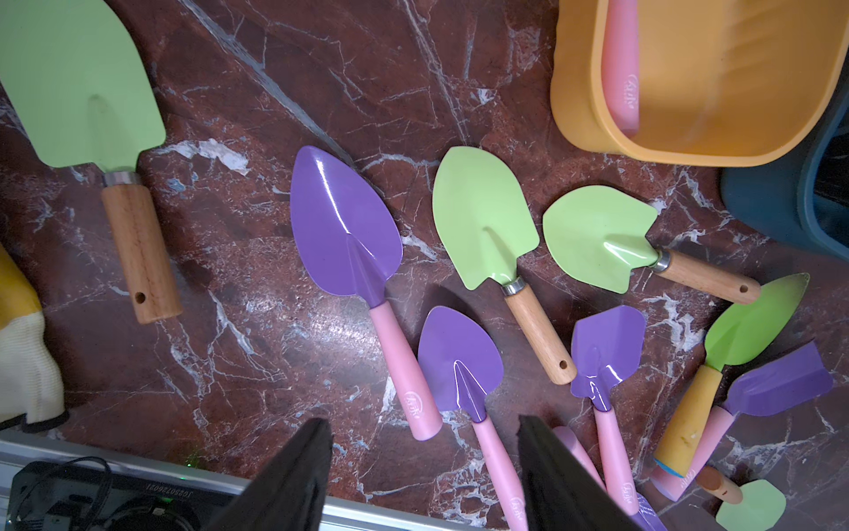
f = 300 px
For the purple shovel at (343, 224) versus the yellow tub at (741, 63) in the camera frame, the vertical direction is down.
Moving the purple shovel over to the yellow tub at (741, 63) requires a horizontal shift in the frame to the right.
